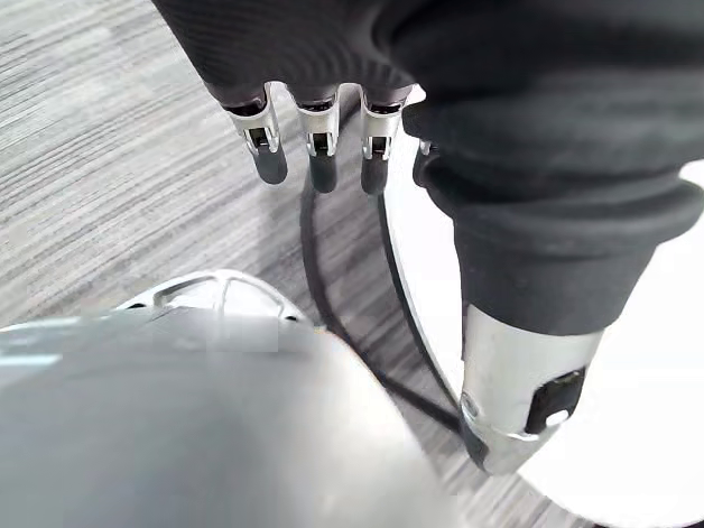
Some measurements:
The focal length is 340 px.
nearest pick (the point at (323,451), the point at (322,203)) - The point at (323,451).
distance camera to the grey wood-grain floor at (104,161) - 49.5 centimetres.
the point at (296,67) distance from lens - 8.9 centimetres.
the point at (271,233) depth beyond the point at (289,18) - 47.9 centimetres.
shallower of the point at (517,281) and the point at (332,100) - The point at (517,281).
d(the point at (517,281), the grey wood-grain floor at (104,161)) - 59.5 centimetres.
